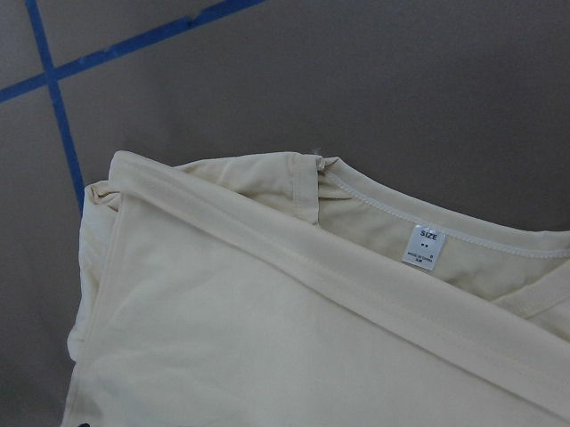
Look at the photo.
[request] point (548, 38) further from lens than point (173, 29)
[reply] No.
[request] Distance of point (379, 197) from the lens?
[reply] Roughly 275 millimeters.
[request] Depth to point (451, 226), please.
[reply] Roughly 266 millimeters.
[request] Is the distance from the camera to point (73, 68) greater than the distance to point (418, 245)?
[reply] Yes.
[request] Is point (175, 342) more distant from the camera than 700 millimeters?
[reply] No.
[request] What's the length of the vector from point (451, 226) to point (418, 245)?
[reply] Roughly 24 millimeters.
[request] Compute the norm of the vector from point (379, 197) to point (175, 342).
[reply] Roughly 189 millimeters.
